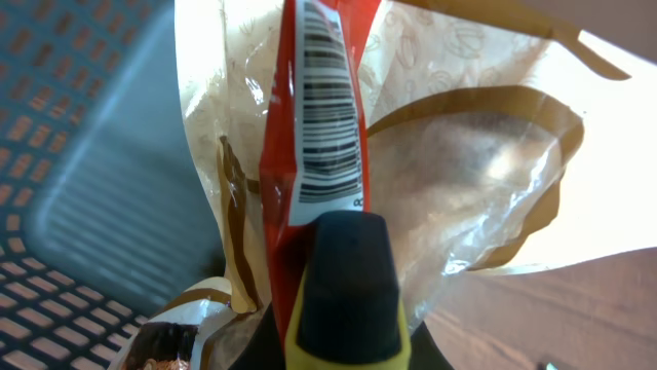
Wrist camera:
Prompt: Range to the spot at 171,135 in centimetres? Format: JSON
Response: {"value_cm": 40.4}

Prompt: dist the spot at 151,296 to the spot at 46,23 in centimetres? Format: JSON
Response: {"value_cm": 29.5}

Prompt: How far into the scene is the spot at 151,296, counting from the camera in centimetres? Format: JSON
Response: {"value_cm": 38.7}

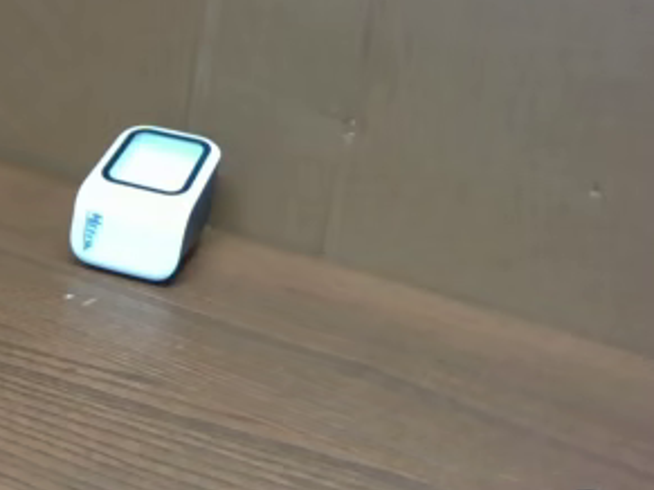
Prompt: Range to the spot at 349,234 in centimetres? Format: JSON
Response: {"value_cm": 65.2}

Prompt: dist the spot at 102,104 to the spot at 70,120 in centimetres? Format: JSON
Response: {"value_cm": 4.2}

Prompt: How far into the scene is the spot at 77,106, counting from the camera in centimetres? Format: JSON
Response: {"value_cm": 68.9}

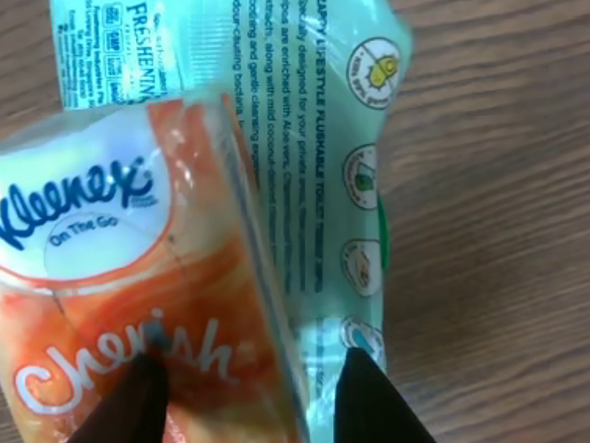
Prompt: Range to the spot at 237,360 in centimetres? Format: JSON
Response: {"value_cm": 8.9}

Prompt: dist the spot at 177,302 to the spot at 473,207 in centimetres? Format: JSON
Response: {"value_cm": 16.5}

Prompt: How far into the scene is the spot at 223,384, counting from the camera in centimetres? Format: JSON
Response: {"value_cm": 9.0}

